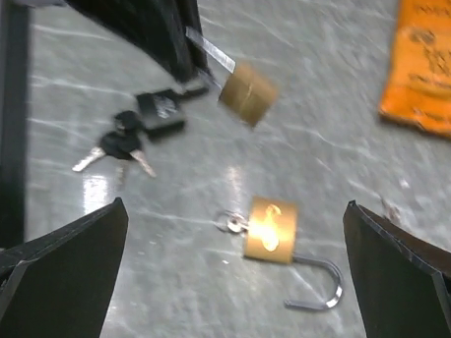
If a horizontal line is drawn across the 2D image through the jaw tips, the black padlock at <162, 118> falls above it.
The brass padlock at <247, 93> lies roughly 7 cm from the fingertips.
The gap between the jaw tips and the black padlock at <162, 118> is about 32 cm.
